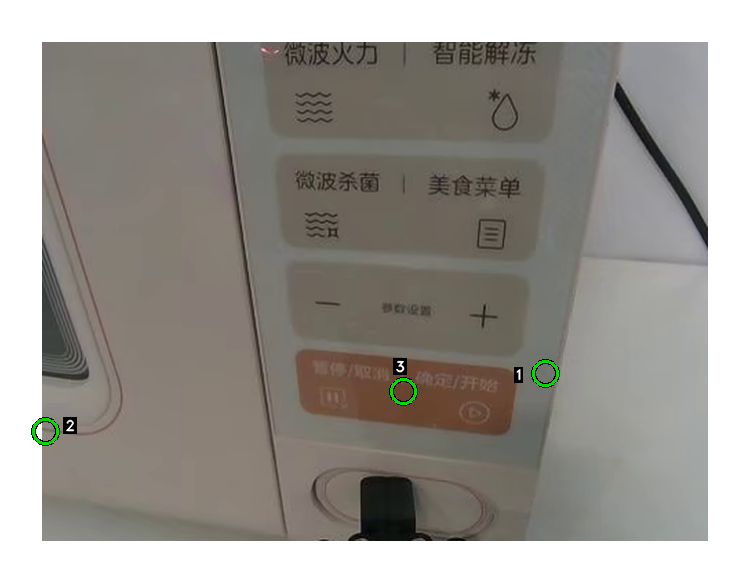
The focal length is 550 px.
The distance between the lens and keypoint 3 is 15.0 cm.
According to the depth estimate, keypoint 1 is 14.0 cm from the camera.
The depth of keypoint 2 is 19.1 cm.
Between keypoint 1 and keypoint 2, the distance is 17.4 cm.
